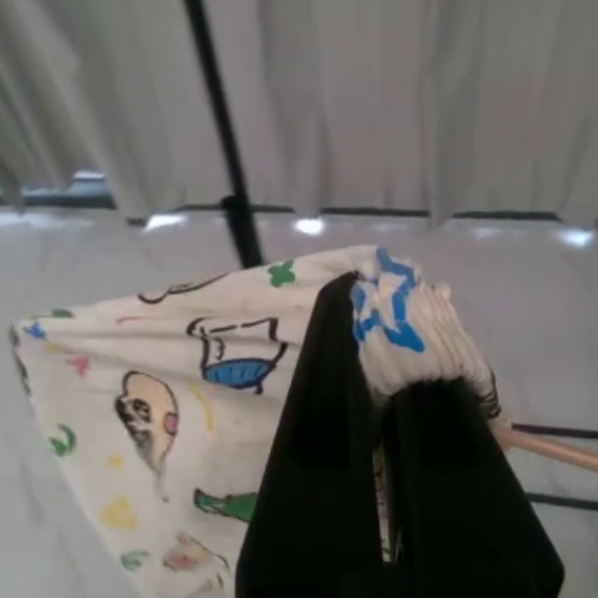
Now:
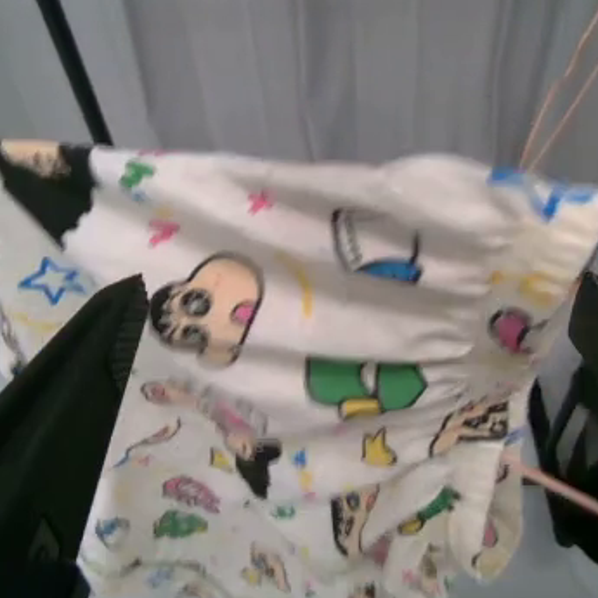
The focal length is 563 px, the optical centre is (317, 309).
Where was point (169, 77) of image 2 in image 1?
[289, 40]
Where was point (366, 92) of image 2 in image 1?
[494, 71]
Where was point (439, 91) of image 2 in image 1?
[575, 75]
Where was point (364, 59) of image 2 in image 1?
[497, 35]
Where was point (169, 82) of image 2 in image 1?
[289, 45]
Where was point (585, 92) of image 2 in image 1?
out of view
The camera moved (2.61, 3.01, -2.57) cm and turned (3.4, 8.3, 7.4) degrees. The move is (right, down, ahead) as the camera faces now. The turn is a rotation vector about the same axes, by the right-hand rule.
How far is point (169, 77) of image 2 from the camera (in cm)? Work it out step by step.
Same point in image 1: (289, 40)
Lens distortion: small
Without the rotation = (289, 40) rotated by (-3.4, -8.3, -7.4) degrees = (176, 86)
Parallax in y = 86 − 77 = 9 px, too small to triangulate
Depth ≈ 136.1 cm
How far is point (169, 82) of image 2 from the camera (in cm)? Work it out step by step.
Same point in image 1: (289, 45)
Lens distortion: small
Without the rotation = (289, 45) rotated by (-3.4, -8.3, -7.4) degrees = (176, 90)
Parallax in y = 90 − 82 = 8 px, too small to triangulate
Depth ≈ 137.1 cm
